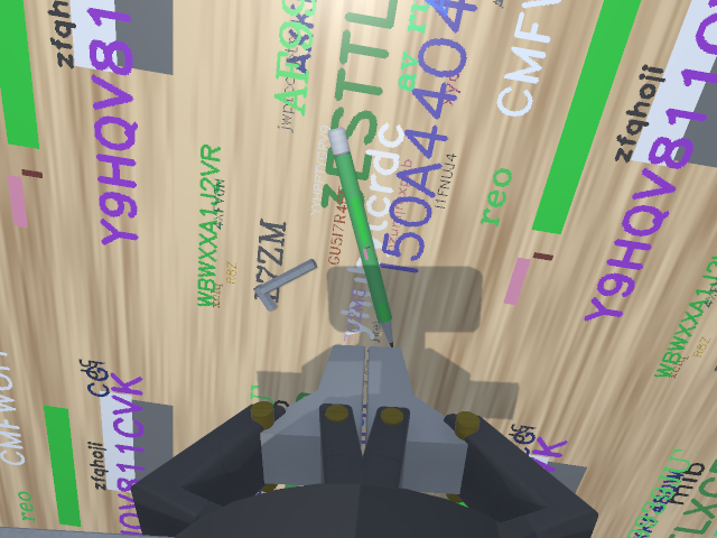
Between pixel (102,126) and pixel (177,309), the one that lies farther from the camera is pixel (177,309).
Pixel (387,130) is at a depth of 17.7 cm.
The picture puts the hex key at (281,281) at a depth of 19.8 cm.
